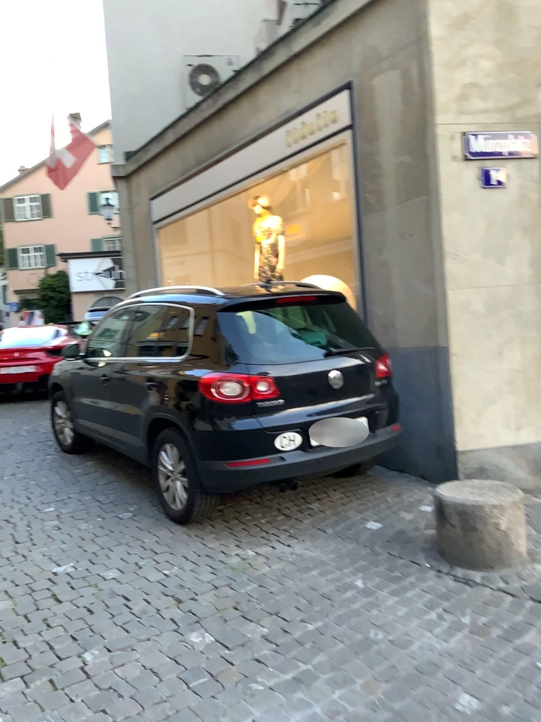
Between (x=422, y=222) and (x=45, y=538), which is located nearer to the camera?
(x=45, y=538)

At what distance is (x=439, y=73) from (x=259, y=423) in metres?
2.95

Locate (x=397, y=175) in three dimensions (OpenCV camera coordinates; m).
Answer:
(1.07, -1.48, 4.99)

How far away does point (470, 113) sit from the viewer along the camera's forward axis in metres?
4.51

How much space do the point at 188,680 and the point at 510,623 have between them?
1.50 metres

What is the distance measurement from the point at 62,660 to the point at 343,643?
1199 mm

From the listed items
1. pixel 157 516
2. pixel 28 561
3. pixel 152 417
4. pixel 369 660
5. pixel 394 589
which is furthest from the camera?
pixel 152 417

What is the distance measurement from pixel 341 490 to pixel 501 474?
3.93ft

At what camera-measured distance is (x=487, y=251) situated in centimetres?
456

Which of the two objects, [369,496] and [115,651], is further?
[369,496]

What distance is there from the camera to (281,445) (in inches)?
150

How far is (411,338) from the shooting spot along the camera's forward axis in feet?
16.2

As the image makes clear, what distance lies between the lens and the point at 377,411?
14.0 ft

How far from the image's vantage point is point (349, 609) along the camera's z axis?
293 cm

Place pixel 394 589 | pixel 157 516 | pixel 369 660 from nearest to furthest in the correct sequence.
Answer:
pixel 369 660 → pixel 394 589 → pixel 157 516

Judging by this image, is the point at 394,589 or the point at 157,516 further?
the point at 157,516

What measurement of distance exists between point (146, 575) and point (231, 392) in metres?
1.18

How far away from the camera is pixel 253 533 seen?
3.92 meters

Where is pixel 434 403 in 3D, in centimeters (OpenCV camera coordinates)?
(130, 40, 475)

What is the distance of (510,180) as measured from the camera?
457 centimetres

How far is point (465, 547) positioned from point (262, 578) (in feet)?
3.80

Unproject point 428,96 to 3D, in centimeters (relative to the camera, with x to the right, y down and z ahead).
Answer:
(121, -195, 455)

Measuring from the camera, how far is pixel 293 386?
12.9 feet
